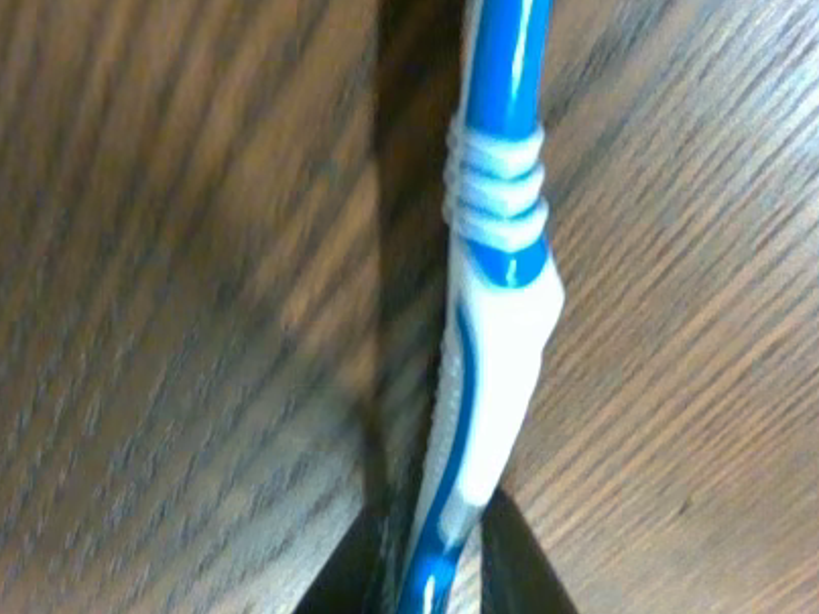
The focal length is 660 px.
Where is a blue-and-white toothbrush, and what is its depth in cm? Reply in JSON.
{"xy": [505, 285], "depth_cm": 6.7}
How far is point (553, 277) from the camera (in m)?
0.071
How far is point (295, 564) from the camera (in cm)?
10.1
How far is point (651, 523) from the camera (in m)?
0.097
